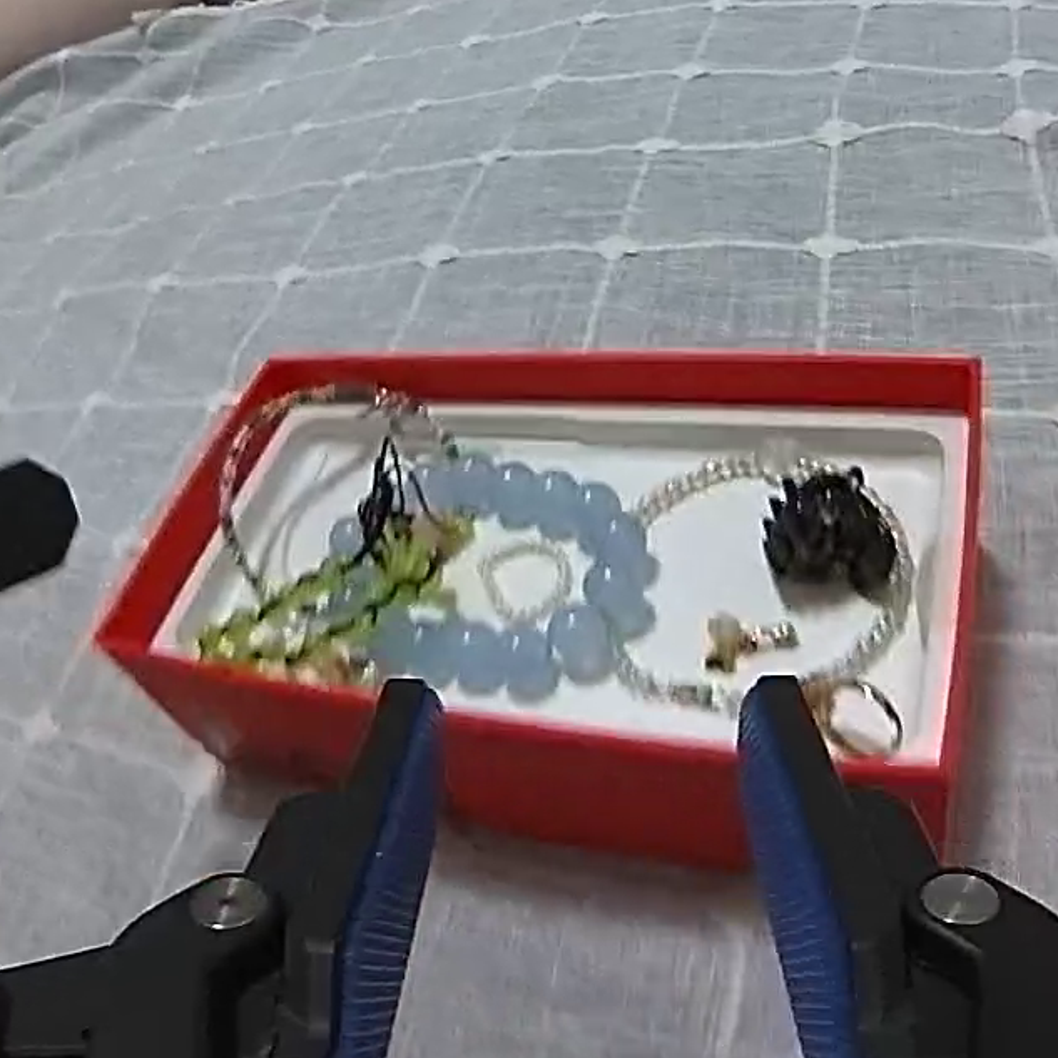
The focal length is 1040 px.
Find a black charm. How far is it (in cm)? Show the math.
Pixel: (826, 532)
Edges: (768, 515), (894, 540)
Size in pixels = √((894 − 768)² + (540 − 515)²) = 128 px
Real size ≈ 2.4 cm
Distance from the camera = focal length × real size ÷ size in pixels = 1040 × 2.4 ÷ 128 = 19.5 cm
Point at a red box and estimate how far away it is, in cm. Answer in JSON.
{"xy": [549, 781], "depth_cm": 18.0}
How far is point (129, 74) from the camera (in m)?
0.68
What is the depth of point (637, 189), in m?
0.38
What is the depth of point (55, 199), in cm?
56.8
